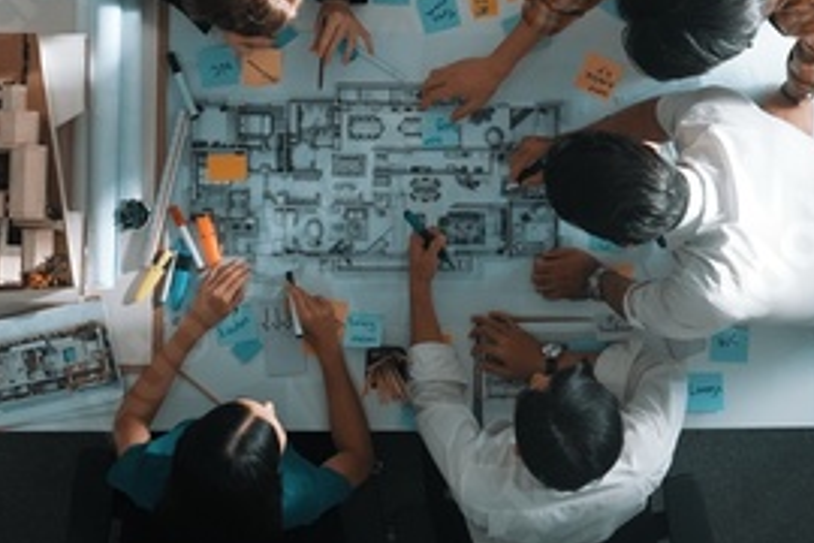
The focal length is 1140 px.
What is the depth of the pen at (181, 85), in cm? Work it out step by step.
Edges: (167, 51), (195, 117)
Real size parallel to the image plane ≈ 12.9 cm
Apparent size = √((195 - 167)² + (117 - 51)²) = 72 px
Distance from the camera = focal length × real size / apparent size = 1140 × 12.9 / 72 = 204.2 cm
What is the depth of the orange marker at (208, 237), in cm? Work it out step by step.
Edges: (201, 213), (215, 266)
Real size parallel to the image plane ≈ 9.8 cm
Apparent size = √((215 - 201)² + (266 - 213)²) = 55 px
Distance from the camera = focal length × real size / apparent size = 1140 × 9.8 / 55 = 203.1 cm
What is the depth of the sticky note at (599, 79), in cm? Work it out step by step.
Edges: (579, 67), (618, 84)
Real size parallel to the image plane ≈ 7.7 cm
Apparent size = √((618 - 579)² + (84 - 67)²) = 43 px
Distance from the camera = focal length × real size / apparent size = 1140 × 7.7 / 43 = 204.1 cm
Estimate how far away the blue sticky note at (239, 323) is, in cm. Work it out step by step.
Edges: (214, 332), (257, 321)
Real size parallel to the image plane ≈ 7.9 cm
Apparent size = √((257 - 214)² + (332 - 321)²) = 44 px
Distance from the camera = focal length × real size / apparent size = 1140 × 7.9 / 44 = 204.7 cm
